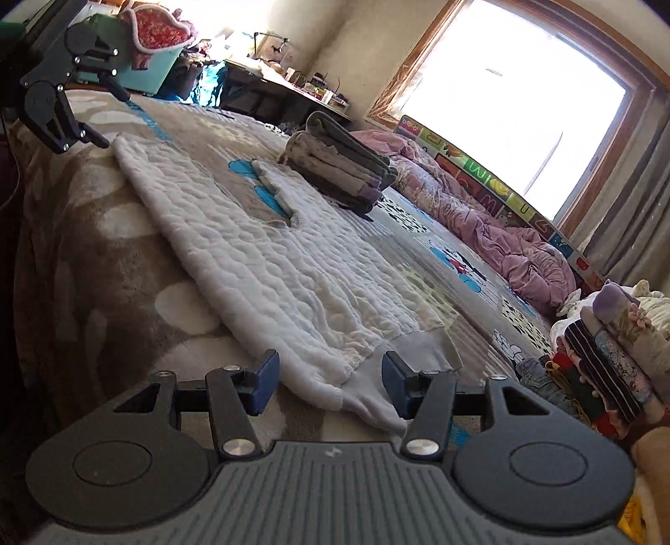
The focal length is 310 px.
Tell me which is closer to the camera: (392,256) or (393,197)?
(392,256)

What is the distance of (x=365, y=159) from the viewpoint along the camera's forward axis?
2.164 feet

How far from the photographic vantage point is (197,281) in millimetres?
234

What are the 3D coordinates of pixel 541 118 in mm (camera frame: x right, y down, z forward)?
(1287, -1006, 1385)

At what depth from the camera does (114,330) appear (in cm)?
17.0

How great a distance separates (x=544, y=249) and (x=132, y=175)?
171.5 centimetres

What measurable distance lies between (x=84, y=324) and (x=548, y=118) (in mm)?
2185

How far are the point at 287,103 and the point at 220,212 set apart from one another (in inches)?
88.78

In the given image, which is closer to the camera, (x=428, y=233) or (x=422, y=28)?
(x=428, y=233)

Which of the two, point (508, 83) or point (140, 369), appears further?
point (508, 83)

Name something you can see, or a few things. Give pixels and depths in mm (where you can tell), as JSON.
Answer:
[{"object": "teal bin", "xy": [155, 71], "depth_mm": 922}, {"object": "desk", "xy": [284, 92]}, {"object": "purple quilt", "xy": [502, 235], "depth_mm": 1433}]

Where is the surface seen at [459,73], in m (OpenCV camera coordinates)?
(0.843, -1.381, 1.579)

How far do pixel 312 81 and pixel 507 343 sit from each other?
225.3 cm

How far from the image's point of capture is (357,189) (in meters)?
0.65

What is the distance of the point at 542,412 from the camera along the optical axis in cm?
6.2

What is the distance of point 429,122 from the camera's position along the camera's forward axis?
176.5cm

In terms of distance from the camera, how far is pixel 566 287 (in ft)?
3.93

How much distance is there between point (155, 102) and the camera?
591 mm
